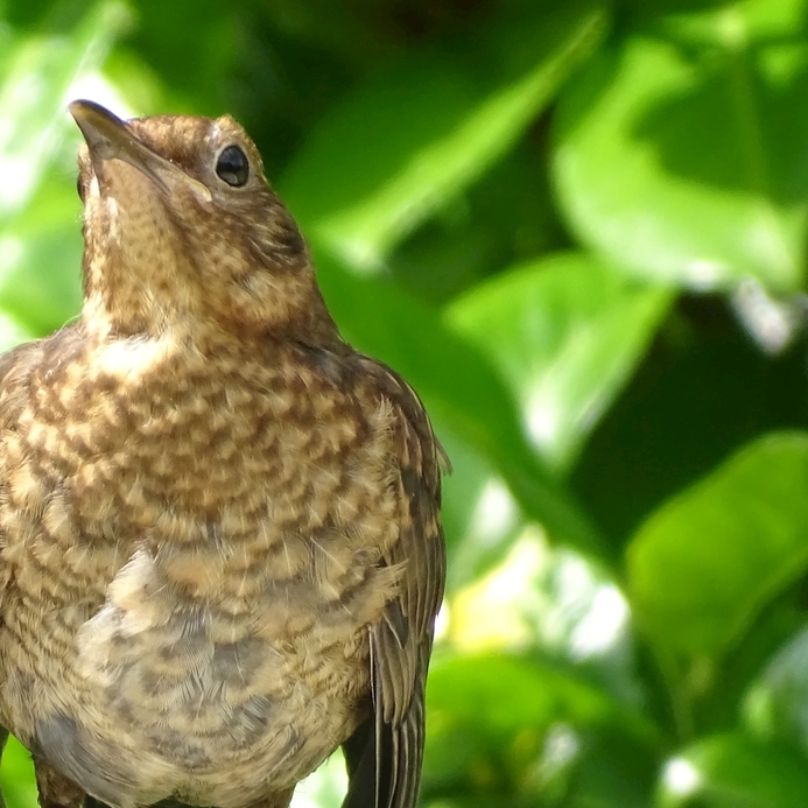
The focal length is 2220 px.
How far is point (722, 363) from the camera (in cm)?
62.5
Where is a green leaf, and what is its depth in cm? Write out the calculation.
Location: (451, 390)
Endpoints: (320, 255), (604, 554)
Size in pixels = √((604 - 320)² + (554 - 255)²) = 412 px
Actual size ≈ 9.0 cm
Distance = focal length · actual size / size in pixels = 2220 · 9.0 / 412 = 48.5 cm
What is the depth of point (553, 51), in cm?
56.2
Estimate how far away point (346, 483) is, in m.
0.356
